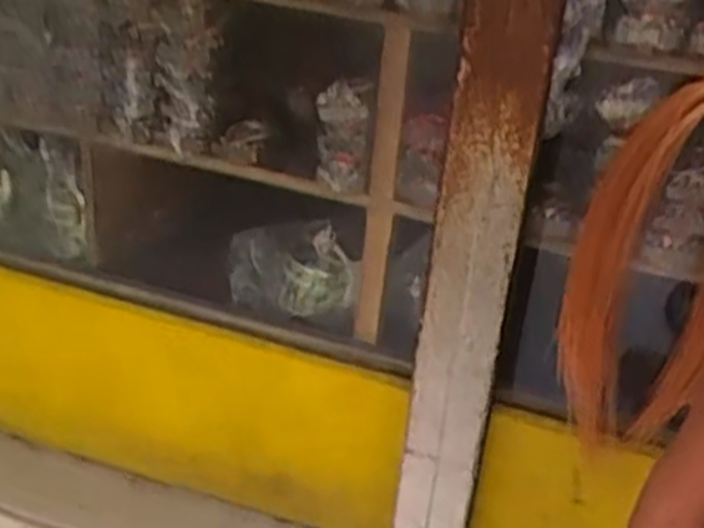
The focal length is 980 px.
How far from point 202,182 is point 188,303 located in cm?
19.1

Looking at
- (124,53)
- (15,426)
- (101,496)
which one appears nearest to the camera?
(124,53)

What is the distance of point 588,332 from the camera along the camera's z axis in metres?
1.125

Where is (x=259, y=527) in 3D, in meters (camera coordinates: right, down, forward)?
(-0.146, 0.413, 1.537)

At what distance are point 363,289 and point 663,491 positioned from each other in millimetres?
751

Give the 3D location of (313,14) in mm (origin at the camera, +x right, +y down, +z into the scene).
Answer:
(-45, -292, 1141)

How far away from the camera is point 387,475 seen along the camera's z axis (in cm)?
145.3

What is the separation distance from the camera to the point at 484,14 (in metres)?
0.890

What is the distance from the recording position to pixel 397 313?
1.343 meters

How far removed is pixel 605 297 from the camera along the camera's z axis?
1081 mm

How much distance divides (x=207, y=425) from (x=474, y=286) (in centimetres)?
57.6

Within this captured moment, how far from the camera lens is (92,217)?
4.952 ft

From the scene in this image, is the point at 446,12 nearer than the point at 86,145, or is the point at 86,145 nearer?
the point at 446,12

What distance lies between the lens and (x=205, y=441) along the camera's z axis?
1.470 metres

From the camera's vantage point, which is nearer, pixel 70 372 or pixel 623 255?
pixel 623 255

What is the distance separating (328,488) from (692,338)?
2.042 feet

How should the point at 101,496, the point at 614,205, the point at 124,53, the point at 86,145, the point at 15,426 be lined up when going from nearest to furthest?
the point at 614,205
the point at 124,53
the point at 86,145
the point at 101,496
the point at 15,426

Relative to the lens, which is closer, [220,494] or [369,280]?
[369,280]

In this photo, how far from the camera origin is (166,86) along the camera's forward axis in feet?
4.264

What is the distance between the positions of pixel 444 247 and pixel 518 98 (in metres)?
0.198

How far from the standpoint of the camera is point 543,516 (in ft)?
4.281

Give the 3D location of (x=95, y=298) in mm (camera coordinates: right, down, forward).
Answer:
(-384, 52, 1472)

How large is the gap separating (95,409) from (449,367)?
732mm
